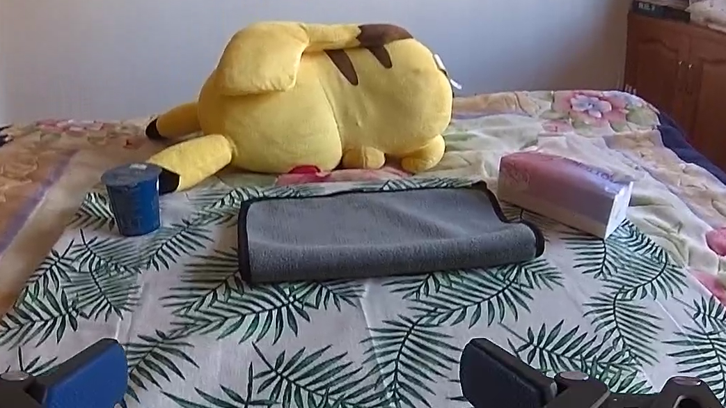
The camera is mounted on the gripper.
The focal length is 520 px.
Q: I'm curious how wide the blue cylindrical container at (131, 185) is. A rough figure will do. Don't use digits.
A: two inches
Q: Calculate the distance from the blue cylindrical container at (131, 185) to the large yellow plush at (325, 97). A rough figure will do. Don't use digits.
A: thirteen inches
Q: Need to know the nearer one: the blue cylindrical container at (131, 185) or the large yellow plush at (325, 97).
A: the blue cylindrical container
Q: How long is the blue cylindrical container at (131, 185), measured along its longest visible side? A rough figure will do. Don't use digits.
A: three inches
